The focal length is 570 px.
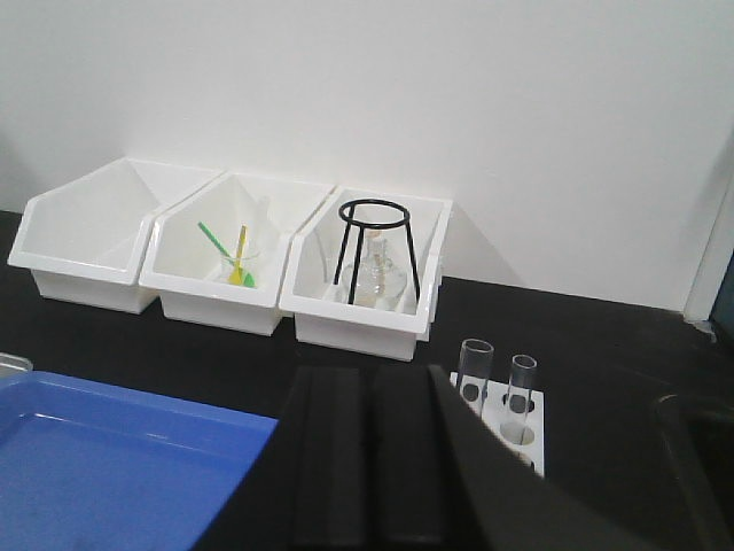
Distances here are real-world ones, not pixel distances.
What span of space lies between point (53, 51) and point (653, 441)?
0.855 meters

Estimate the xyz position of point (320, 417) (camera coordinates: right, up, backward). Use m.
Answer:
(-0.007, -0.026, -0.093)

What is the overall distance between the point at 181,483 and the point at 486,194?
0.487 meters

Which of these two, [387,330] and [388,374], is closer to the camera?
[388,374]

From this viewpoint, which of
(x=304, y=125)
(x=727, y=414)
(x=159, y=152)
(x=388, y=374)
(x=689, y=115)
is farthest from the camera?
(x=159, y=152)

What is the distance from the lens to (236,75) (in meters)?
0.734

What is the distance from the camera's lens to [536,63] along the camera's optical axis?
25.79 inches

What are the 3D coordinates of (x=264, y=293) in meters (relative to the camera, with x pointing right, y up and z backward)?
(-0.104, -0.038, -0.589)

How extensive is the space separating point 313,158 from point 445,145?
0.177 m

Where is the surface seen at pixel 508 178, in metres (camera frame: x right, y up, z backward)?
(0.182, 0.099, -0.716)

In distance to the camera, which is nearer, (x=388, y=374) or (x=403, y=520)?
(x=403, y=520)

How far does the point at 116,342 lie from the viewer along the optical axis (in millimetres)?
608

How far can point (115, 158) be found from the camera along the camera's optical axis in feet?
2.701

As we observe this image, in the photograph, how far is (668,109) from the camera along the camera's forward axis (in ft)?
2.124

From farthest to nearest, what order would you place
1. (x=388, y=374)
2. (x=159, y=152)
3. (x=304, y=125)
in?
(x=159, y=152) → (x=304, y=125) → (x=388, y=374)

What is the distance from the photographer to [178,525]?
0.415 m

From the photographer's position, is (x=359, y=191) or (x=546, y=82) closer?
(x=546, y=82)

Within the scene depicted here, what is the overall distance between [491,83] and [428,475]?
652 millimetres

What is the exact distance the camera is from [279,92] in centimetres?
73.2

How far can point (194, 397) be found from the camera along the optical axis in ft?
1.761

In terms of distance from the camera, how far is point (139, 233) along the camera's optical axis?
2.055ft

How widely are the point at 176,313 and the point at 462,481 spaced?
615 mm

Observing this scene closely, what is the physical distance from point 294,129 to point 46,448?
0.460 metres
